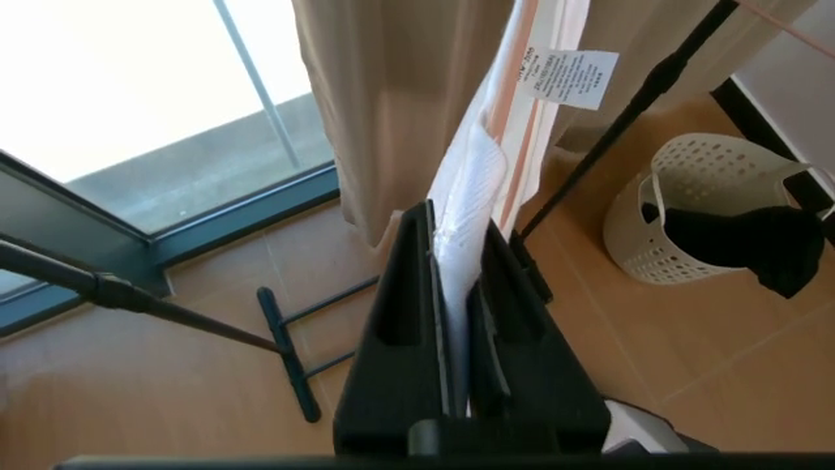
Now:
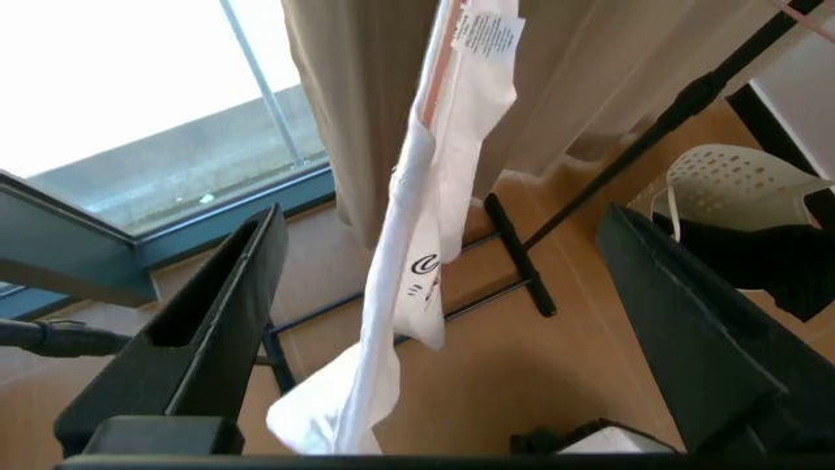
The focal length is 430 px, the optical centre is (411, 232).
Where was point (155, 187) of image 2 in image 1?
[170, 186]
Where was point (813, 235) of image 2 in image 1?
[792, 214]
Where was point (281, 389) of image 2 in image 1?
[290, 377]
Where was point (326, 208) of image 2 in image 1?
[331, 205]
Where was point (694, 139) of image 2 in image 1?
[679, 129]
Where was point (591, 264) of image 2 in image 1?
[585, 252]
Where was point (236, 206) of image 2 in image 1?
[245, 205]
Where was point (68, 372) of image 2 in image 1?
[88, 365]
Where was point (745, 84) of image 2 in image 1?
[727, 78]
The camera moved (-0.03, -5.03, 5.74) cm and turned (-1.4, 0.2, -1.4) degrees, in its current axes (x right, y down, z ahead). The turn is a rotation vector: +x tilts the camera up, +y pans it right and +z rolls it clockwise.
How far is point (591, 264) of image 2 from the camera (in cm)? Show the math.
Same point in image 1: (585, 252)
Lens distortion: small
With the camera's turn undone = (585, 252) rotated by (1.4, -0.2, 1.4) degrees = (583, 246)
Parallax in y = 246 − 264 = -18 px
Pixels from centre = 246 − 232 = 14 px
Depth = (focal length × move down − pixels from centre × move ahead) / parallax = (430 × (-5.03) − 14 × 5.74) / (-18) = (-2162.9 − 80.36) / (-18) = -2243.26 / (-18) = 124.6 cm
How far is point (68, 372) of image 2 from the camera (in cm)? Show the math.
Same point in image 1: (88, 365)
Lens distortion: small
With the camera's turn undone = (88, 365) rotated by (1.4, -0.2, 1.4) degrees = (85, 346)
Parallax in y = 346 − 372 = -26 px
Pixels from centre = 346 − 232 = 114 px
Depth = (focal length × move down − pixels from centre × move ahead) / parallax = (430 × (-5.03) − 114 × 5.74) / (-26) = (-2162.9 − 654.36) / (-26) = -2817.26 / (-26) = 108.4 cm
